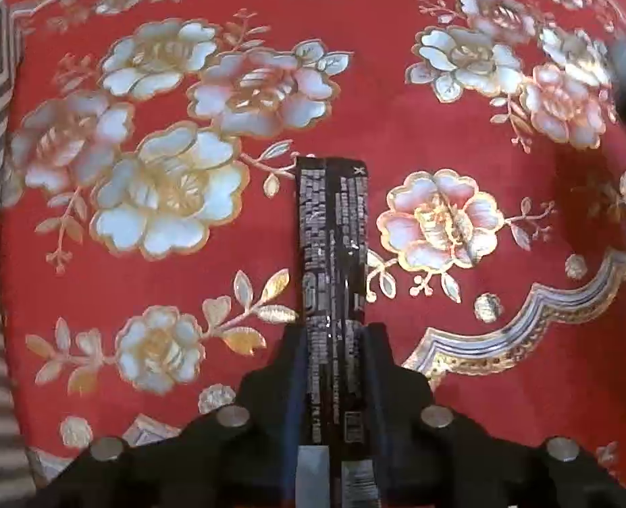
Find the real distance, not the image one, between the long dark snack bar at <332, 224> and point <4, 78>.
Around 17.0 cm, point to point.
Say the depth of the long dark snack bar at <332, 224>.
The depth is 13.7 cm.
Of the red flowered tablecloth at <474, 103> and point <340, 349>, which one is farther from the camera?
The red flowered tablecloth at <474, 103> is the farther one.
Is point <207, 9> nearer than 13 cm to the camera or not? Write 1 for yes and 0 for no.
0
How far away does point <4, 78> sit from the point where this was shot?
The depth is 14.4 cm.
